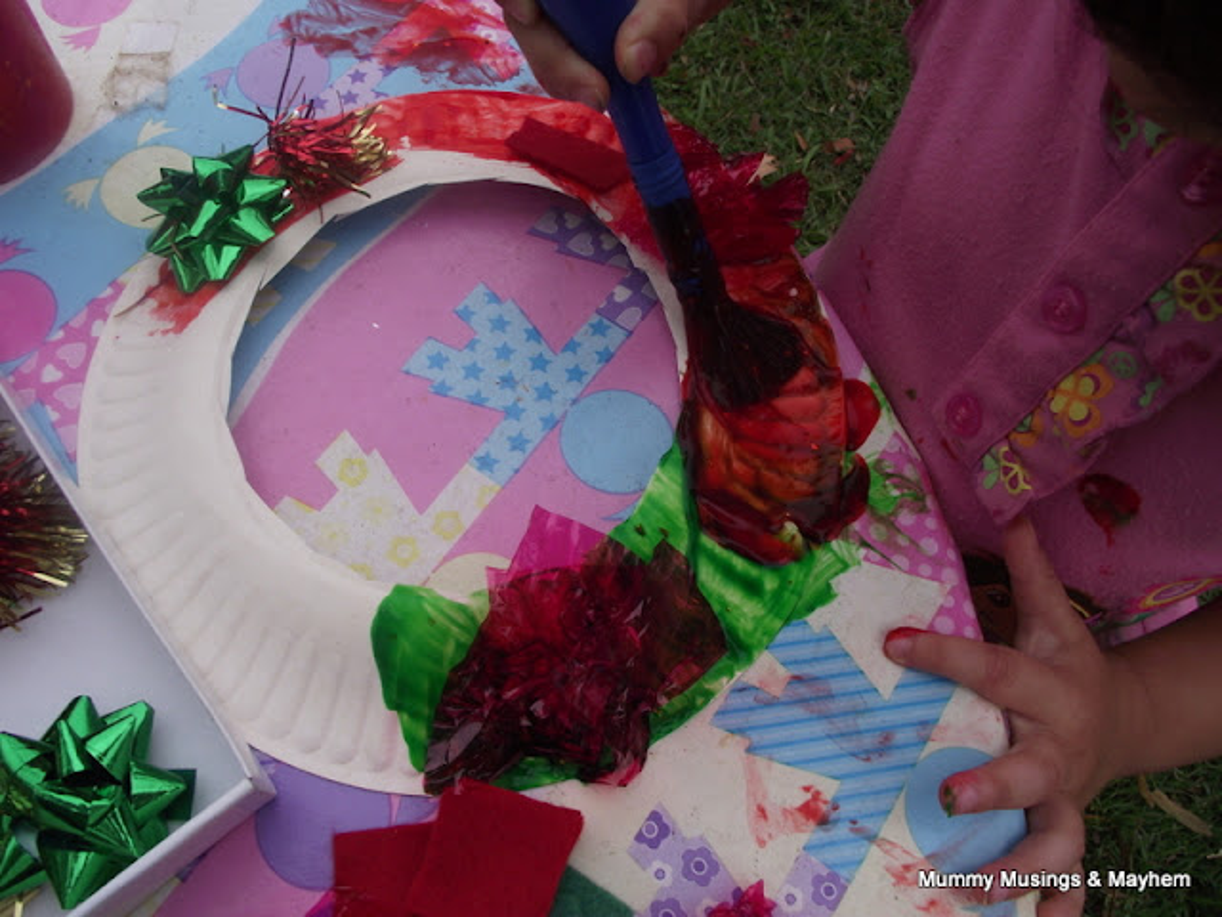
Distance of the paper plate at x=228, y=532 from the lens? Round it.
From where the picture was taken, the paper plate at x=228, y=532 is about 34 centimetres away.
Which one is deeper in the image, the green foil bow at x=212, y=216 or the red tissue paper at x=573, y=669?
Of the red tissue paper at x=573, y=669 and the green foil bow at x=212, y=216, the more remote from the camera is the green foil bow.
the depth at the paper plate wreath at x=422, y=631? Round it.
Seen from the camera, the paper plate wreath at x=422, y=631 lies at a depth of 33 centimetres.
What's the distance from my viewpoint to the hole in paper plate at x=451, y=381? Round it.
Relative to the camera, the hole in paper plate at x=451, y=381 sits at a depth of 38 centimetres.
